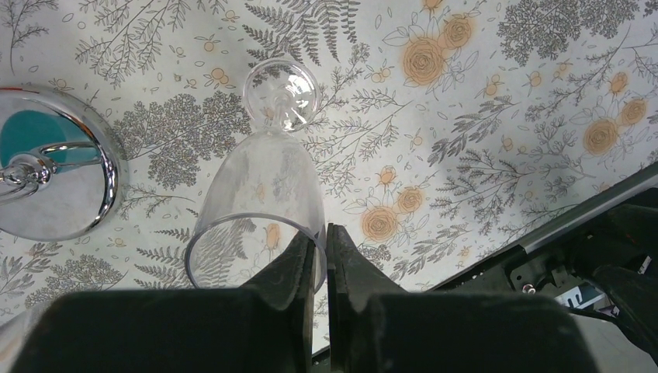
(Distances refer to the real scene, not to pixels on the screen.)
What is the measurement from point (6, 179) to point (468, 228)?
44.7cm

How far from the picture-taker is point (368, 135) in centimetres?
33.8

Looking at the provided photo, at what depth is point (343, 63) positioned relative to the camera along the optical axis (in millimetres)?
315

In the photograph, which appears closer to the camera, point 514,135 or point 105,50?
point 105,50

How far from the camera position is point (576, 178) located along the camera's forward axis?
0.374 metres

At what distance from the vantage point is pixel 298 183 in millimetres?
148

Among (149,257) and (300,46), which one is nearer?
(300,46)

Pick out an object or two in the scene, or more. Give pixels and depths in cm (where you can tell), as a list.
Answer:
- clear wine glass (264, 176)
- tabletop (481, 116): 34.2 cm
- wine glass rack (58, 186)

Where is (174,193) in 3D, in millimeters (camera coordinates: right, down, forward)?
(-158, 3, 336)

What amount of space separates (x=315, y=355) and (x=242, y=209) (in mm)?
345

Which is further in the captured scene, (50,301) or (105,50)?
(50,301)

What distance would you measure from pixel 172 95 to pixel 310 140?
136 mm

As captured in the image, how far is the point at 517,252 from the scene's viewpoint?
39.4 centimetres

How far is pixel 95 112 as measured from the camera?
0.307 meters

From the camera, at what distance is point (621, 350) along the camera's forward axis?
0.451 m

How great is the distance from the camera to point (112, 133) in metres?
0.313

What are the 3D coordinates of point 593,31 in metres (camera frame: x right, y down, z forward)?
(0.262, -0.157, 0.328)

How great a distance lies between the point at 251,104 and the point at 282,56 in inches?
2.10
